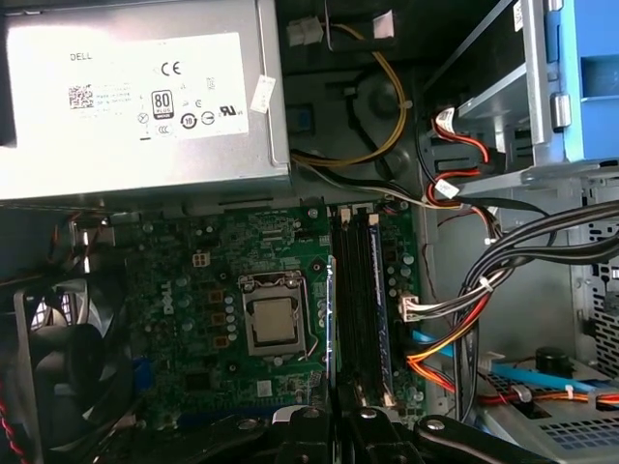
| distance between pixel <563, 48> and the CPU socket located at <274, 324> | 24.5 cm |
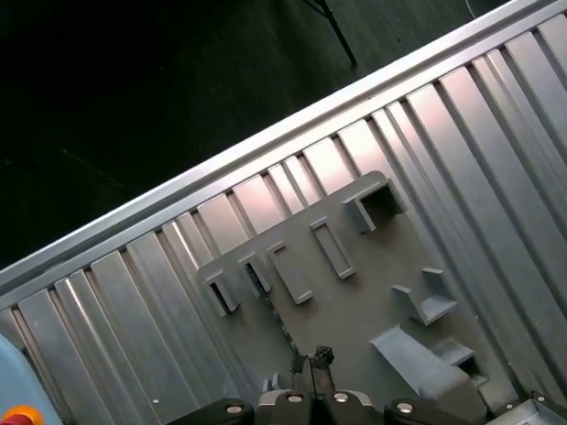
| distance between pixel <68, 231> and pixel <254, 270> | 108.7 cm |
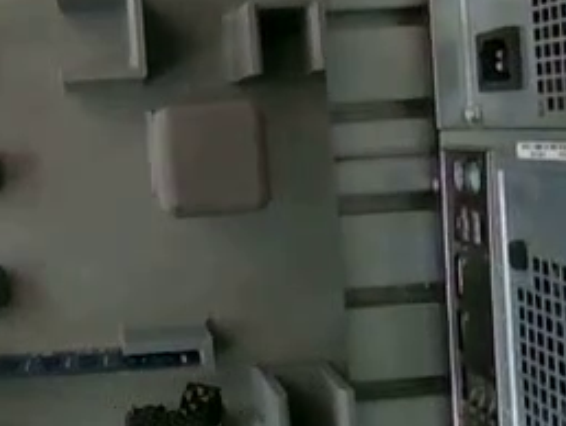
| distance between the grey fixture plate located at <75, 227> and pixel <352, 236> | 11.8 cm |
